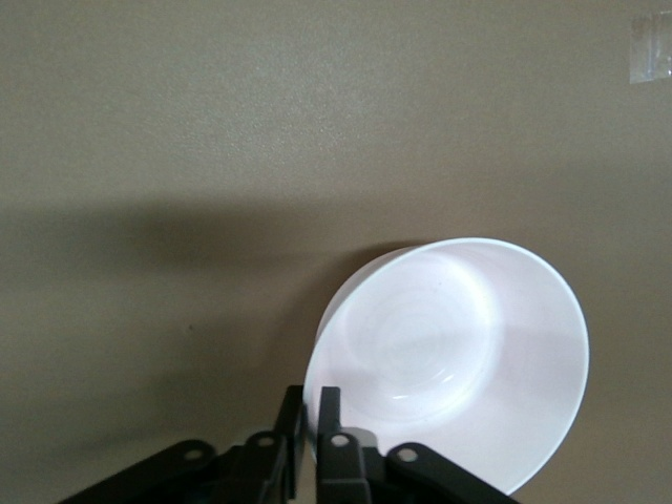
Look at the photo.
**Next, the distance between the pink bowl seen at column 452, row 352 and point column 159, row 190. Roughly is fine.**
154mm.

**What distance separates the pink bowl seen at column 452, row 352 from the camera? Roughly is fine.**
203mm.

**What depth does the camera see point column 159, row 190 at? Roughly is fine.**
165mm.

